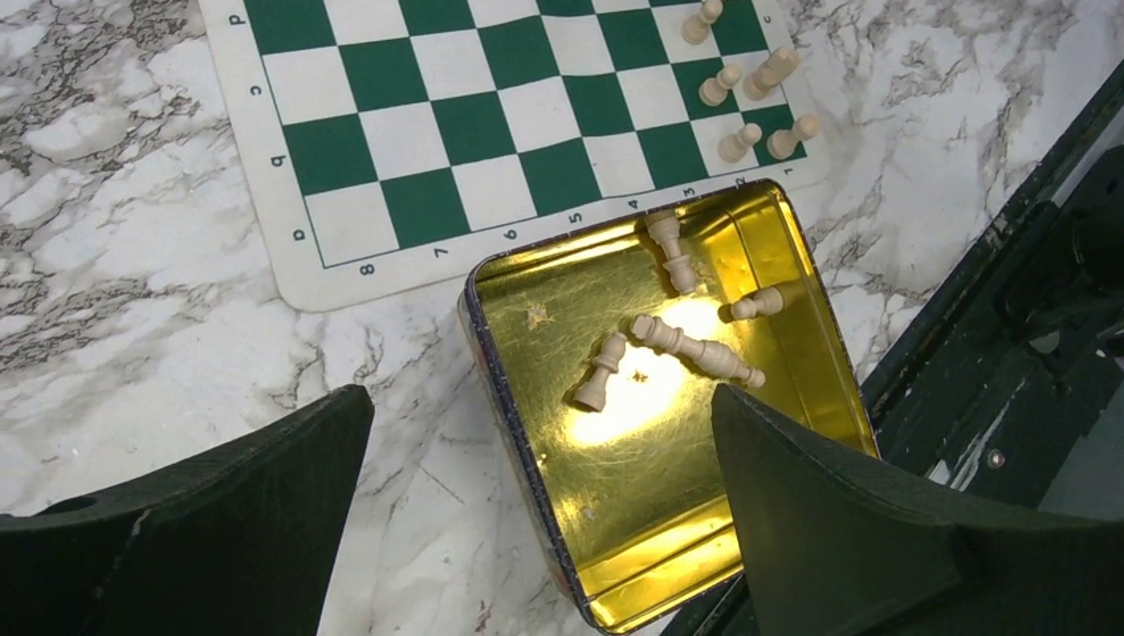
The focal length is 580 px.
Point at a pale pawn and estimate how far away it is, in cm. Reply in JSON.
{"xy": [591, 391], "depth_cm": 28.6}
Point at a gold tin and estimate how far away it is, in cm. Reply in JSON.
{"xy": [618, 473], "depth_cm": 29.8}
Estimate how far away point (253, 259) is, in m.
0.27
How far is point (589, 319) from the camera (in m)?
0.30
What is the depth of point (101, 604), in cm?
6.2
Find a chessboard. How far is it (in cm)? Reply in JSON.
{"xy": [457, 126], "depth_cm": 30.3}
